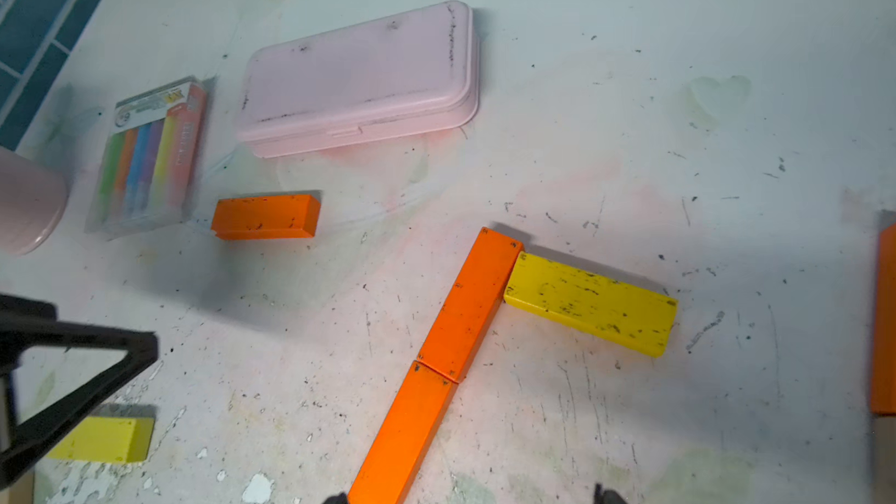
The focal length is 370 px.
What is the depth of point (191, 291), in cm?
31.0
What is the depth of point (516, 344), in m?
0.227
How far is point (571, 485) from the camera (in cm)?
19.9
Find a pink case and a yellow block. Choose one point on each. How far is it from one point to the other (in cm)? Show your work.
Pink case: at (357, 78), depth ≈ 27.7 cm
Yellow block: at (591, 303), depth ≈ 20.8 cm
Difference in the image plane ≈ 21.7 cm
Depth difference = 27.7 − 20.8 = 6.9 cm
Distance = √(difference in the image plane² + depth difference²) = √(21.7² + 6.9²) = 22.8 cm
